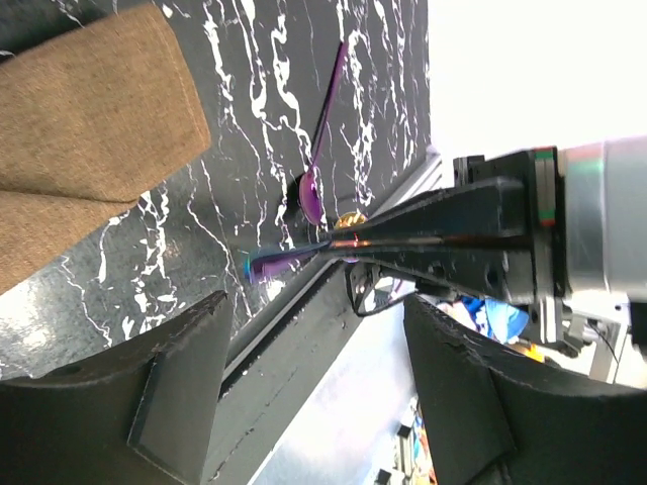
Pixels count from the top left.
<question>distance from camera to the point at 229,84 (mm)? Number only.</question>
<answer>308</answer>
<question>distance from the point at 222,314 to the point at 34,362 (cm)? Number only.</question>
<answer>16.6</answer>
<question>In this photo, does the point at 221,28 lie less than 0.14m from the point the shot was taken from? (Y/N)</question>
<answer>N.</answer>
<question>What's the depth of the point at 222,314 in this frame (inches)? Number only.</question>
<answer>5.1</answer>
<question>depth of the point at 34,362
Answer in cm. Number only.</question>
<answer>22.1</answer>
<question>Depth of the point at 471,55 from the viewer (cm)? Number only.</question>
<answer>65.7</answer>
